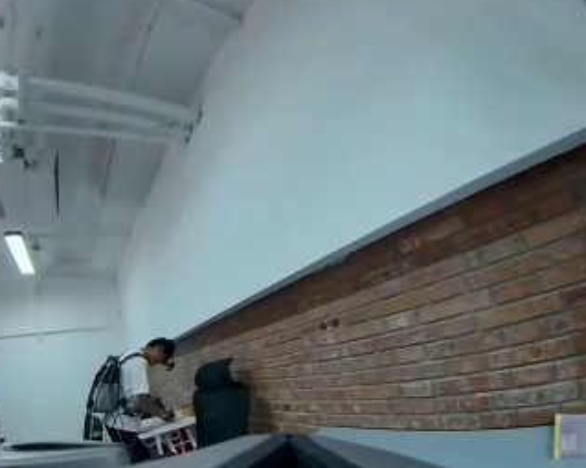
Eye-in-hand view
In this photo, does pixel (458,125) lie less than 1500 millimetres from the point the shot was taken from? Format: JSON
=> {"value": true}
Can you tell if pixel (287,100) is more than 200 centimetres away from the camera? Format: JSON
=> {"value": false}
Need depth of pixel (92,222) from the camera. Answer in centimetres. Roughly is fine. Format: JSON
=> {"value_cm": 323}
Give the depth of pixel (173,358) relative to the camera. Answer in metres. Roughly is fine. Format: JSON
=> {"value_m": 2.51}
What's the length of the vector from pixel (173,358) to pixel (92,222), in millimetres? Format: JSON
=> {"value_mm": 2127}
